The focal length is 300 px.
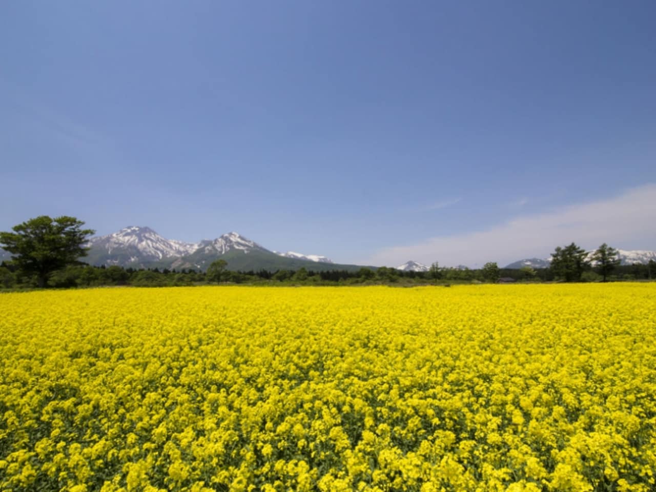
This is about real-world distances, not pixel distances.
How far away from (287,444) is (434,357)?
5.40 m

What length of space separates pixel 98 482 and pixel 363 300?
1945 cm

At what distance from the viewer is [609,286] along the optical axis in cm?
3294

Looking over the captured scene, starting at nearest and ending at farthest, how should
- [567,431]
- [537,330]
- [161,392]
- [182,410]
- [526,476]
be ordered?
1. [526,476]
2. [567,431]
3. [182,410]
4. [161,392]
5. [537,330]

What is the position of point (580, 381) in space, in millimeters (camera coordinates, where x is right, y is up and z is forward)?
(5683, -3041, 6645)

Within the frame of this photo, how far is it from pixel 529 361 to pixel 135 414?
10.1m

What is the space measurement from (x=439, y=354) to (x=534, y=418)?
382 cm

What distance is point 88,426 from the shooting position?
596cm

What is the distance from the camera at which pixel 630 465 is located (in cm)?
437

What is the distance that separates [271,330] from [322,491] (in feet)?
29.2

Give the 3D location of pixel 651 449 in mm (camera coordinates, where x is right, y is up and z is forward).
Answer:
(5013, -3160, 4578)

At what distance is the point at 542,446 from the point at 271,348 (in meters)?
7.90

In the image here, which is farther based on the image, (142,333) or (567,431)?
(142,333)

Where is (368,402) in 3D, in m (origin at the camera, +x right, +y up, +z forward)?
(0.90, -3.49, 6.60)

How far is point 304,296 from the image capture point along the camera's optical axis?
84.9ft

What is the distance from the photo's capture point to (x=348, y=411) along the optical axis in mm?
5918

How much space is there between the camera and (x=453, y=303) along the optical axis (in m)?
20.3

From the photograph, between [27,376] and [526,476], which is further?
[27,376]

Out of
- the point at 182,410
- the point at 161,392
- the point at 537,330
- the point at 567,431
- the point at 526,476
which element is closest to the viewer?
the point at 526,476

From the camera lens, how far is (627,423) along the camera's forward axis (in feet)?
16.5

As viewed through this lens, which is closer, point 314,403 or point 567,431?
point 567,431

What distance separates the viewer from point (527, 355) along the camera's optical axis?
9.02 metres

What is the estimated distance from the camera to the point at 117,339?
37.9 ft
